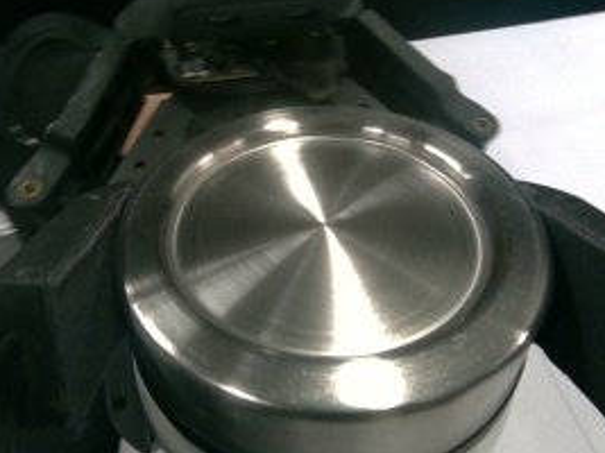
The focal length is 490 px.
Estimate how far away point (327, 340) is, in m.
0.065
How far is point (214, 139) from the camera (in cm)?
9.0
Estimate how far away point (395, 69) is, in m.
0.140
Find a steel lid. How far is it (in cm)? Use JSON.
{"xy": [334, 254], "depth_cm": 7.5}
